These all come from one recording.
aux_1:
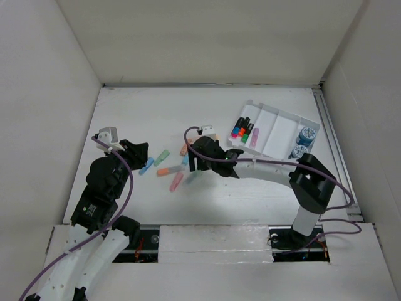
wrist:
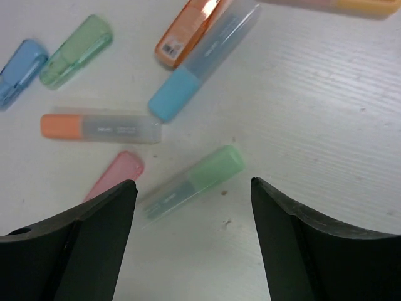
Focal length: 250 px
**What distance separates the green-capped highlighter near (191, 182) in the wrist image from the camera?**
Approximately 21.5 cm

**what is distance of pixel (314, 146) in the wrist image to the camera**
Approximately 19.4 cm

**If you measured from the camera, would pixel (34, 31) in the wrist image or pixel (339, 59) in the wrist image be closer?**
Pixel (339, 59) in the wrist image

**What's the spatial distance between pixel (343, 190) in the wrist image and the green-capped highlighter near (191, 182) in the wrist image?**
Approximately 12.3 cm

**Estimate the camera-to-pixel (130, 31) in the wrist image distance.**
Approximately 21.9 cm

